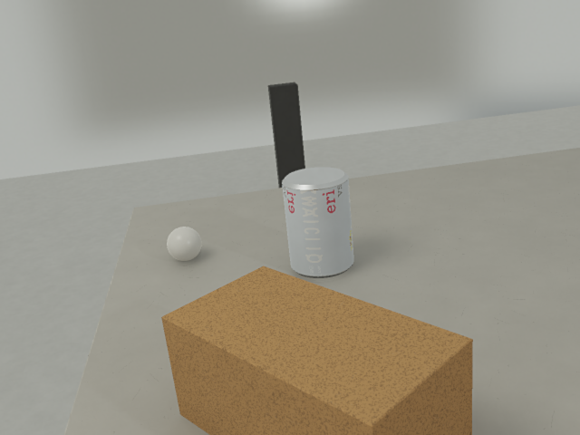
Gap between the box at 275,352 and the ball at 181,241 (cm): 23.8cm
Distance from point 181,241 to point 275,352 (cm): 37.6cm
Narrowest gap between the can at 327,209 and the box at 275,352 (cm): 15.0cm
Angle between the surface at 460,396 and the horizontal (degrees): 90°
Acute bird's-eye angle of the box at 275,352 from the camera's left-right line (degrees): 45°
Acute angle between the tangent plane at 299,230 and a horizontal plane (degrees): 90°
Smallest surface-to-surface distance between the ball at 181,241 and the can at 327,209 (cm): 11.8cm
